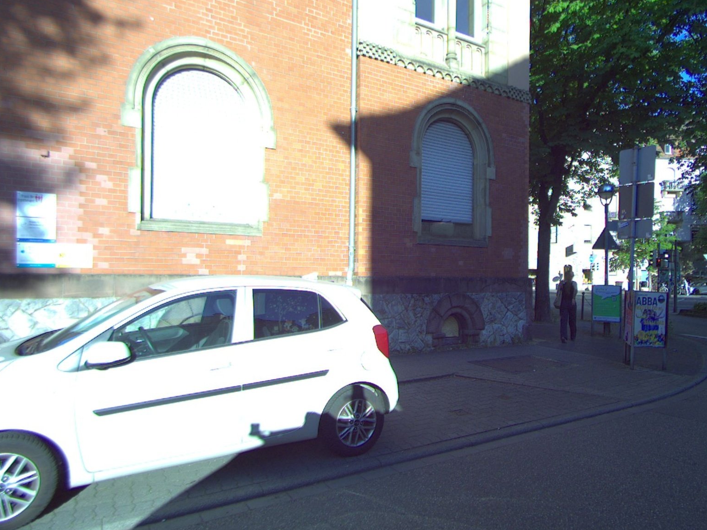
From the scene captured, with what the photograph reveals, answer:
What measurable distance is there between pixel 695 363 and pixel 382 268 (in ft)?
19.0

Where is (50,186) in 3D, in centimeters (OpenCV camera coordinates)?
(-392, -98, 607)

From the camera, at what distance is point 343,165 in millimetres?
8017

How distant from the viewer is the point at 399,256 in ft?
27.6

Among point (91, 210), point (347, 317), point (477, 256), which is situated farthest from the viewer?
point (477, 256)

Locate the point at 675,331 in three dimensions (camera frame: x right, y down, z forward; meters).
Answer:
(8.87, 1.74, 12.07)

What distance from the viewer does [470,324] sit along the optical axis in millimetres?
9063

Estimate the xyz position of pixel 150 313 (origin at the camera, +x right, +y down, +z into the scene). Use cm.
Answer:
(-148, 34, 339)

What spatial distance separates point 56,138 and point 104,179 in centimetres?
71

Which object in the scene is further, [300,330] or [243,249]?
[243,249]

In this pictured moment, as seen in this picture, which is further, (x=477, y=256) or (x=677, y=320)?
(x=677, y=320)

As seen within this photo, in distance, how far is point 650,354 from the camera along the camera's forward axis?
27.6ft

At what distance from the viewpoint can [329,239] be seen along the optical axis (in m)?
7.94

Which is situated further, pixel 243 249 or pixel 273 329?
pixel 243 249

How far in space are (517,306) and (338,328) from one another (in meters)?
6.88

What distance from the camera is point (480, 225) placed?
9401 millimetres

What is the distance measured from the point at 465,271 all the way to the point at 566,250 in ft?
152

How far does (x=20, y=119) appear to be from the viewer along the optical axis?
5.94 m

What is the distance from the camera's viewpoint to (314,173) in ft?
25.5

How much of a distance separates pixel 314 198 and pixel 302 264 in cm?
110

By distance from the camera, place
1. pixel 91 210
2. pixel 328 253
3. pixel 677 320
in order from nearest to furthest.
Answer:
pixel 91 210 < pixel 328 253 < pixel 677 320

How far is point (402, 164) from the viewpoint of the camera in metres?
8.45

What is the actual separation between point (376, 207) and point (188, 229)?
10.4ft
